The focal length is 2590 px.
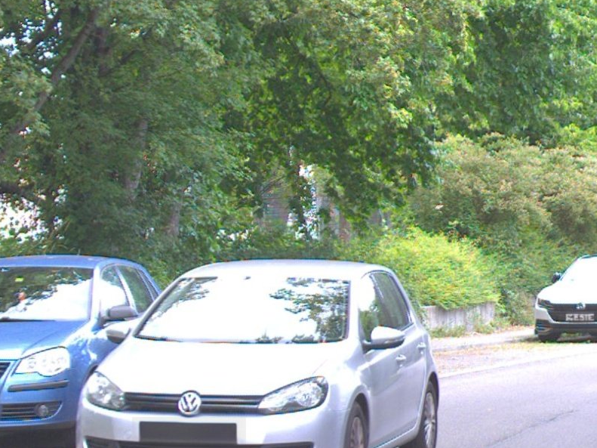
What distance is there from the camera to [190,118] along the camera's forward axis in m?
30.9

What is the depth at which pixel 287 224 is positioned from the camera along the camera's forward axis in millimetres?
43294

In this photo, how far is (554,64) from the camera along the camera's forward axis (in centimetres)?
3741

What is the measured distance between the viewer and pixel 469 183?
4804cm

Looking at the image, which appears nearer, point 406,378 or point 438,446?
point 406,378

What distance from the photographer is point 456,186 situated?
1645 inches

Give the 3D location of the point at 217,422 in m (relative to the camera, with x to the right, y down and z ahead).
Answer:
(-0.49, 1.20, 15.81)

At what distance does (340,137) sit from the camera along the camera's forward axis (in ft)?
139

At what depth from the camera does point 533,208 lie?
48144mm

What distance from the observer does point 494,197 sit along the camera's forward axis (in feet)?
159

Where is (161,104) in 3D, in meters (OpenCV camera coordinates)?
(-1.64, -1.42, 31.15)

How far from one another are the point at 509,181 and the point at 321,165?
689 cm

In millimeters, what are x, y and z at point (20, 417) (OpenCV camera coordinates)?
(-2030, 1407, 19035)

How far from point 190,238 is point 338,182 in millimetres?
6509

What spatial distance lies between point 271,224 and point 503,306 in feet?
13.9

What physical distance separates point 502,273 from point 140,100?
47.3ft

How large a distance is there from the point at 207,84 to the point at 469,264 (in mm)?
13379

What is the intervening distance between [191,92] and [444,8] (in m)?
4.08

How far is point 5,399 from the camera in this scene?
19.0m
